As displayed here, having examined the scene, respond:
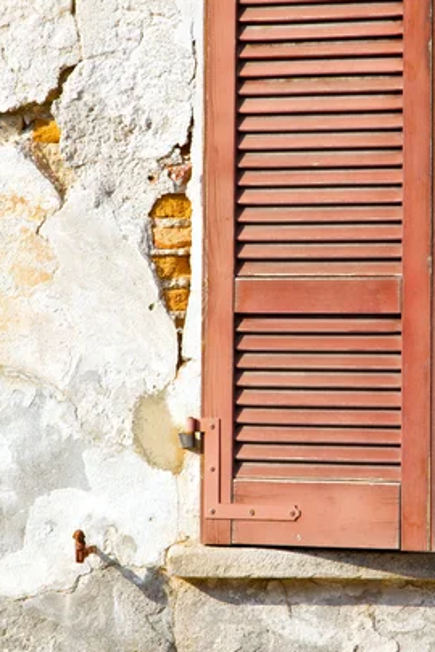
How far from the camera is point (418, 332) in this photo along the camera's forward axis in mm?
2712

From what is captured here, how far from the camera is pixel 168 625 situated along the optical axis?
2.88m

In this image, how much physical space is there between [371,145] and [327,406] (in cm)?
56

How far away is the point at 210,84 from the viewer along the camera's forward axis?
110 inches

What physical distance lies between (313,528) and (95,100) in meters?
1.06

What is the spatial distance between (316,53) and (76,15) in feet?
1.84

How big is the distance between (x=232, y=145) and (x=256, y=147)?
0.05 m

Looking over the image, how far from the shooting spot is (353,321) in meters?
2.74

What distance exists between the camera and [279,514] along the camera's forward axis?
2743mm

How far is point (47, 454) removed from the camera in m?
2.91

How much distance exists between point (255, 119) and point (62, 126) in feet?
1.47

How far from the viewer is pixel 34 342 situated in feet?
9.56

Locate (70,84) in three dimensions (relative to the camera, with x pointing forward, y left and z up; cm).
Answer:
(291, 33, 54)

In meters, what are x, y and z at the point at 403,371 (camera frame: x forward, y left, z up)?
(2.72, -0.39, -0.09)

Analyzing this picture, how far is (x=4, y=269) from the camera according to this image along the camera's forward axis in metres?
2.92

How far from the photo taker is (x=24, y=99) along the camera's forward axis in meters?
2.92

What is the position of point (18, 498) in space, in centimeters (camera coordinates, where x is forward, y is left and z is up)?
(291, 44, -38)

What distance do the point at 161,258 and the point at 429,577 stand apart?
91 cm
